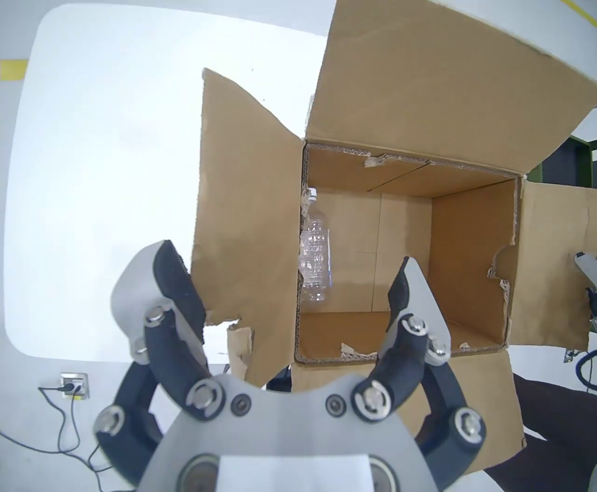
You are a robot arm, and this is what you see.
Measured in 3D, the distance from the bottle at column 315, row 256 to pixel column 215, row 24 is 429 millimetres.
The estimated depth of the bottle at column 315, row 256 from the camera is 384 millimetres.
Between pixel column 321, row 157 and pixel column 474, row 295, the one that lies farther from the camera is pixel column 474, row 295.
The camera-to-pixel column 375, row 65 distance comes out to 167 millimetres.
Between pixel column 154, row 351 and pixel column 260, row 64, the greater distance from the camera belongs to pixel column 260, row 64.
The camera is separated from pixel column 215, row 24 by 351 millimetres.
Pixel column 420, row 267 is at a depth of 426 millimetres.
